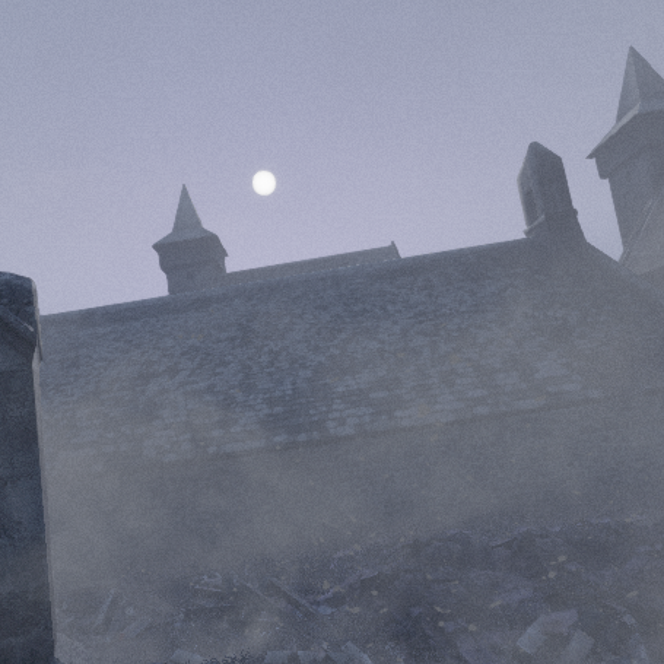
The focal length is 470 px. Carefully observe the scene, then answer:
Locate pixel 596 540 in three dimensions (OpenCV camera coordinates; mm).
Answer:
(4889, 3909, 9011)

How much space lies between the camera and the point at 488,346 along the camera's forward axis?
14906mm

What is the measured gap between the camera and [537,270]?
18.1 meters

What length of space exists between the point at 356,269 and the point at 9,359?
1701 centimetres

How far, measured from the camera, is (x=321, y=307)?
17.7 meters

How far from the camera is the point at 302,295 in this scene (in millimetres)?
18651

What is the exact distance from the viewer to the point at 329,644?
7.11 meters

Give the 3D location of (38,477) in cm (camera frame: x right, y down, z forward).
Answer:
(-218, 109, 332)

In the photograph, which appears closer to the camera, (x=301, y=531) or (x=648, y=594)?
(x=648, y=594)

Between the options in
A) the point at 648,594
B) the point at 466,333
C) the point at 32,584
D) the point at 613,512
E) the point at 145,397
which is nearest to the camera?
the point at 32,584

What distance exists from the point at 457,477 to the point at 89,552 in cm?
1005

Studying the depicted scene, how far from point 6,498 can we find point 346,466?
396 inches

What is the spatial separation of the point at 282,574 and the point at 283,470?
282 centimetres

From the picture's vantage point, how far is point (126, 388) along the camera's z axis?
14921mm

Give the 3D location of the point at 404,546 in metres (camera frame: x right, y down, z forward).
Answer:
(1.57, 4.74, 10.34)

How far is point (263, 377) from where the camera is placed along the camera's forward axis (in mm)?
14680

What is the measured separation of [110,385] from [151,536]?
212 inches

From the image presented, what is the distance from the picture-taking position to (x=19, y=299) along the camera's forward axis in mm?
3537

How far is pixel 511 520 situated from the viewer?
38.6ft

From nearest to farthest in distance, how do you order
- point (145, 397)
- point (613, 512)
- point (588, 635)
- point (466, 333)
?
1. point (588, 635)
2. point (613, 512)
3. point (145, 397)
4. point (466, 333)

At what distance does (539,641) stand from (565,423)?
7.67 m

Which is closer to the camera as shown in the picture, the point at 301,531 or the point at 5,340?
the point at 5,340

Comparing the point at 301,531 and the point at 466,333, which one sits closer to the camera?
the point at 301,531
